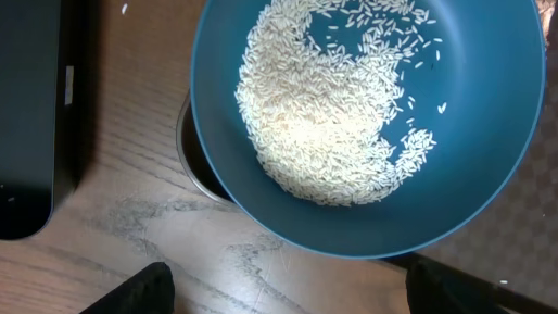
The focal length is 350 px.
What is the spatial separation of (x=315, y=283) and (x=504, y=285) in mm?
158

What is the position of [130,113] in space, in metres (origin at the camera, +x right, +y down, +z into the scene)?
(-0.098, -0.029, 0.238)

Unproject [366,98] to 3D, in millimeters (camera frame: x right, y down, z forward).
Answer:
(59, -39, 235)

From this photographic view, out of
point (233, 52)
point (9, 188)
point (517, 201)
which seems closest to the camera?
point (233, 52)

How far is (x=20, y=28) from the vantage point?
221 millimetres

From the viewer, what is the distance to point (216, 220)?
0.257 m

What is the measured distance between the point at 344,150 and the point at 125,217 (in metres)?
0.161

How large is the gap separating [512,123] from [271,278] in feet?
0.645

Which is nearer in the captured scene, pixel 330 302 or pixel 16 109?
pixel 16 109

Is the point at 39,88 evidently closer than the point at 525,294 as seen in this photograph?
Yes

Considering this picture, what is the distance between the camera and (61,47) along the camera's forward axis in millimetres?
197

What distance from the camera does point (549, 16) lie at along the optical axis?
0.213 m

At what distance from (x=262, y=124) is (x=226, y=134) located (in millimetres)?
27

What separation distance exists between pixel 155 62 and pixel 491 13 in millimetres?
211

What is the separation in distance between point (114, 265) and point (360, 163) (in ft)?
0.633

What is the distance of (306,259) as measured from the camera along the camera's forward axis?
268 mm

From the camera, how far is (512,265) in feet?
0.915

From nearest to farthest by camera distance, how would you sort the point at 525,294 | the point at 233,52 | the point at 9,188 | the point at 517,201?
the point at 233,52
the point at 9,188
the point at 517,201
the point at 525,294

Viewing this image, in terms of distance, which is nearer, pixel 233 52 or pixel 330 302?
pixel 233 52

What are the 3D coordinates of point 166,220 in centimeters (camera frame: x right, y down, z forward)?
(-8.0, 4.5, 25.5)

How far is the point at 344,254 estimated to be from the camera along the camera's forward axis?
207mm

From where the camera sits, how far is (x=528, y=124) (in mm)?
202

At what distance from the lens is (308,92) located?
0.229m
